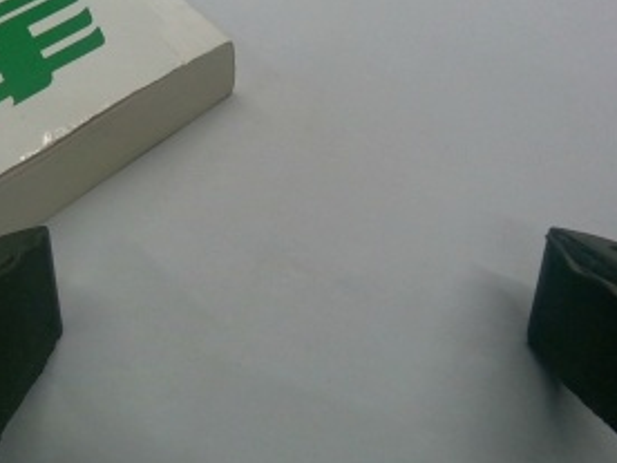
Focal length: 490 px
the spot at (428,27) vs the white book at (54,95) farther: spot at (428,27)
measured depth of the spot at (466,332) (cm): 10
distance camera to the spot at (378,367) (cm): 9
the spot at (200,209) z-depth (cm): 11
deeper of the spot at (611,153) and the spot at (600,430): spot at (611,153)
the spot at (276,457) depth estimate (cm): 9
